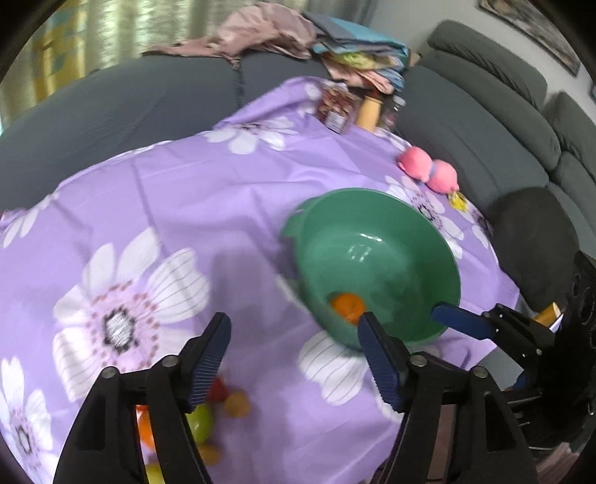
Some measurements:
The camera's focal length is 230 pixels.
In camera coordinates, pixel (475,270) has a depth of 38.7 cm.
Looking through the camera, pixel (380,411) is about 17.4 cm away.
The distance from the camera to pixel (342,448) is 15.5 cm.
